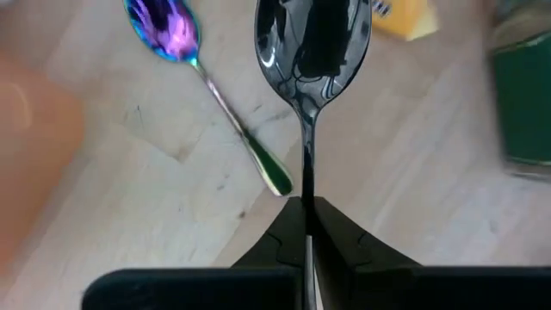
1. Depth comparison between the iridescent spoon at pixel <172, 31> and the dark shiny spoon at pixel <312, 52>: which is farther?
iridescent spoon
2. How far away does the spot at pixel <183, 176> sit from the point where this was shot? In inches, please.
6.4
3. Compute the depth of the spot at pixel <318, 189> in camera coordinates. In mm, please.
165
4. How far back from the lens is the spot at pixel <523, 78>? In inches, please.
5.4
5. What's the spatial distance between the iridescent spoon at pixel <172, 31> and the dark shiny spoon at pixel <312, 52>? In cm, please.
8.4
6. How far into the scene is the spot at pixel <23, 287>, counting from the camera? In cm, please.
16.7
